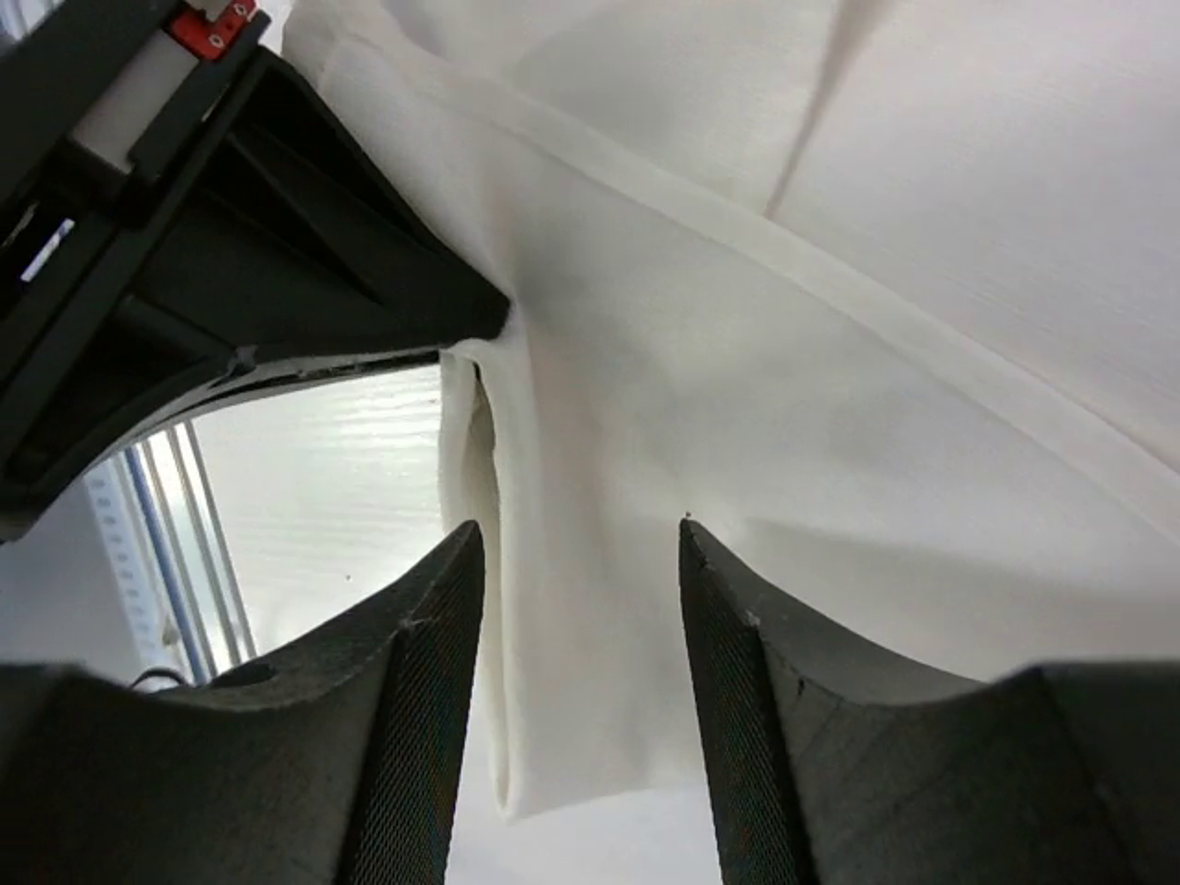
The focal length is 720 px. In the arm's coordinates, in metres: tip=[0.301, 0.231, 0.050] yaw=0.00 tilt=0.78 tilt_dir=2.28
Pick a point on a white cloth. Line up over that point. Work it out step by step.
White cloth: pixel (837, 259)
Going straight down, the gripper lands at: (670, 483)
Error right in the picture ≈ 0.038 m
Error up in the picture ≈ 0.056 m
Picture right, in the arm's axes = (cos(yaw), sin(yaw)) = (cos(0.00), sin(0.00)) = (1.000, 0.000)
Picture up, in the arm's axes = (-sin(yaw), cos(yaw)) = (0.000, 1.000)
Move = error right × picture right + error up × picture up = 0.038 × (1.000, 0.000) + 0.056 × (0.000, 1.000) = (0.038, 0.056) m
Target = tip + move = (0.301, 0.231) + (0.038, 0.056) = (0.339, 0.287) m
Distance to move = √(0.038² + 0.056²) = 0.068 m
Lined up already (within 0.02 m)? 0.068 ≥ 0.02, so no
